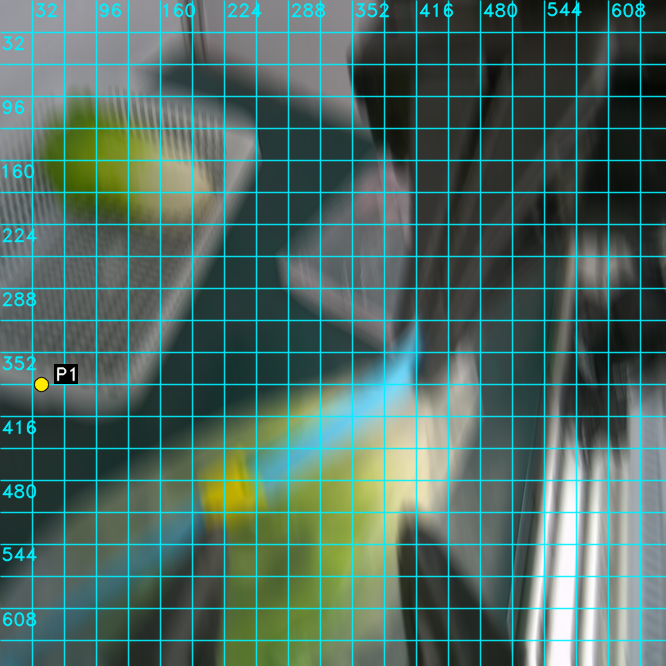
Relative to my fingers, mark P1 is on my left.
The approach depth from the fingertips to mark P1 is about 19.4 cm.
